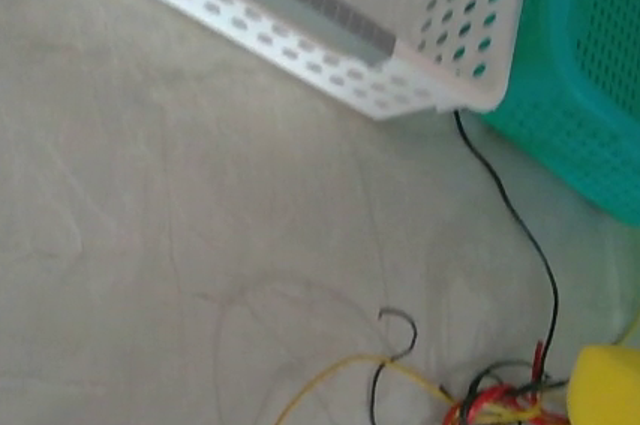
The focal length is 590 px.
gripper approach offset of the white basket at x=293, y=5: 16.0 centimetres
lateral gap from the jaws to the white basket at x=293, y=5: 0.9 centimetres right
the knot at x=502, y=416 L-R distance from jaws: 12.7 centimetres right
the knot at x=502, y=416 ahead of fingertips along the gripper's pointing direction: 15.5 centimetres
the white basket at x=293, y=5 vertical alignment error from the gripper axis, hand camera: 2.5 centimetres up
